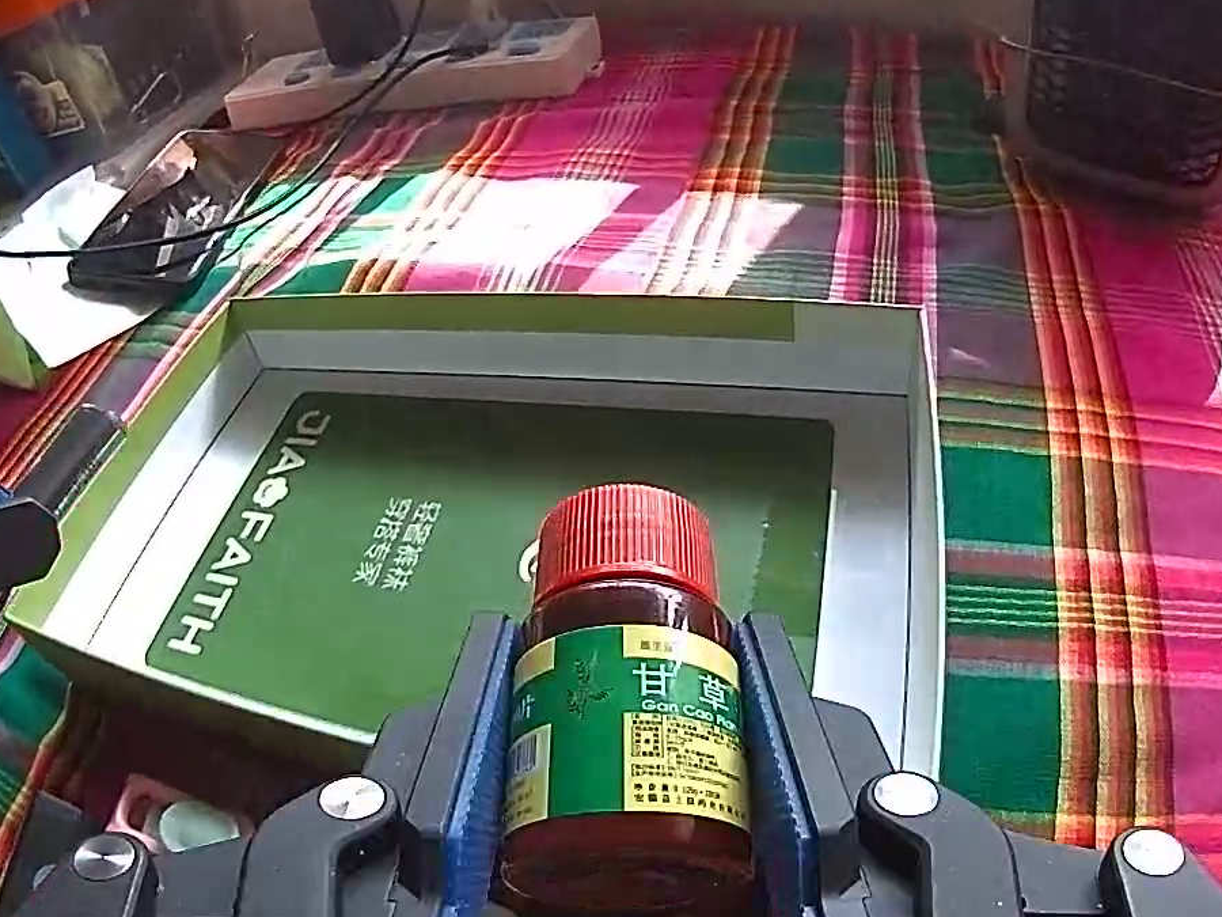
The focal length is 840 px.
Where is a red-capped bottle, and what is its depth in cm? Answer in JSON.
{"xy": [625, 808], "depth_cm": 8.6}
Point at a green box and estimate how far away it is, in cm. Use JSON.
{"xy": [338, 477], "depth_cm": 26.0}
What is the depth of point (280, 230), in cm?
39.2
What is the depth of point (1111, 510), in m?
0.211
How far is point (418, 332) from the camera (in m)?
0.276
